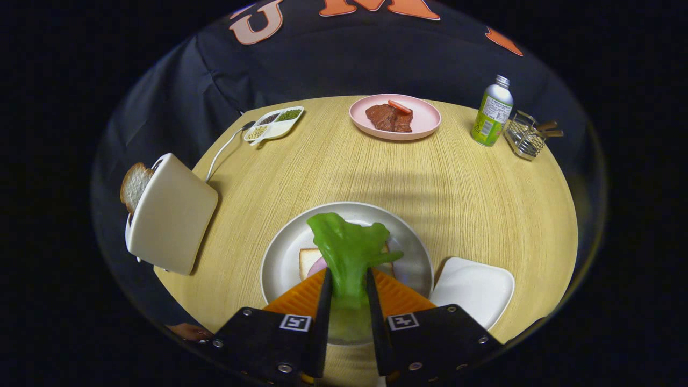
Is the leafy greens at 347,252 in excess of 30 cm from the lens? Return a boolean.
False
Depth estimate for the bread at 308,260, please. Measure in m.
0.193
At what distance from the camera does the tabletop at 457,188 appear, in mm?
239
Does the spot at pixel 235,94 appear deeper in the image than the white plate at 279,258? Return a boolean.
True
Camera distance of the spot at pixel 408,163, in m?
0.280
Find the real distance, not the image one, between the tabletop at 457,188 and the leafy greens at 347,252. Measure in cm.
20.9
